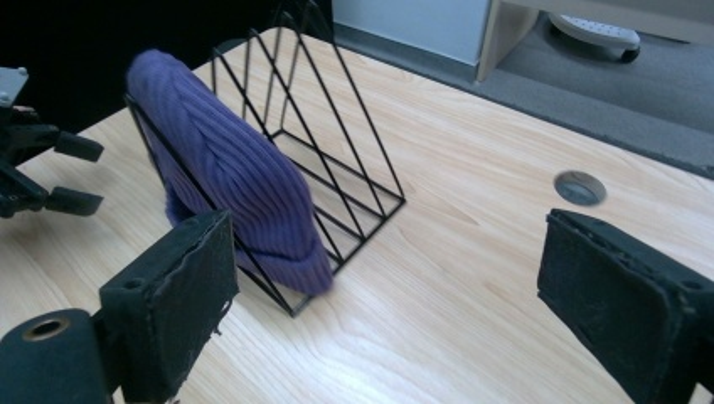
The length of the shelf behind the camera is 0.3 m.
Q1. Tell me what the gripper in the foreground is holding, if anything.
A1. The gripper in the foreground isn't holding anything; its jaws are open.

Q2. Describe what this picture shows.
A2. A ribbed purple knitted item sits in a black wire rack on a light wood-grain table, with a gripper's open dark jaws in the foreground and part of another gripper at the left.

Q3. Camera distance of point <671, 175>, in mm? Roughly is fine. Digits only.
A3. 379

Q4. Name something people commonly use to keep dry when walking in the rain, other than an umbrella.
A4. People commonly wear a raincoat to keep dry in the rain.

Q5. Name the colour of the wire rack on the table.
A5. The wire rack is black.

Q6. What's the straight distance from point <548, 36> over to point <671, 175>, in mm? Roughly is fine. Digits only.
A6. 1642

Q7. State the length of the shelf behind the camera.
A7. The shelf behind the camera is 0.3 m long.

